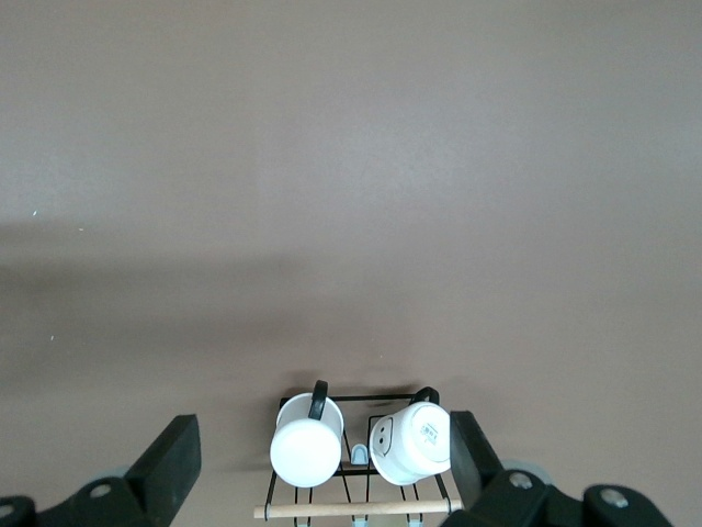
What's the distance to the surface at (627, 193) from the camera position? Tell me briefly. 63.2 cm from the camera.
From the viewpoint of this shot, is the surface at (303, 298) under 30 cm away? No
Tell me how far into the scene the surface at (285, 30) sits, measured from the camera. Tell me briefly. Estimated at 57.7 cm.
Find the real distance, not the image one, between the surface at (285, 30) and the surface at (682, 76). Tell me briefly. Approximately 57.1 cm.
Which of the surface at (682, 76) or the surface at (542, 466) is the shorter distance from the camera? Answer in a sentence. The surface at (682, 76) is closer to the camera.
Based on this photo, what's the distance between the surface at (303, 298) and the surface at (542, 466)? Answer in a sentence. I get 48.6 cm.
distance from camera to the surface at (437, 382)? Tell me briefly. About 66.8 cm.
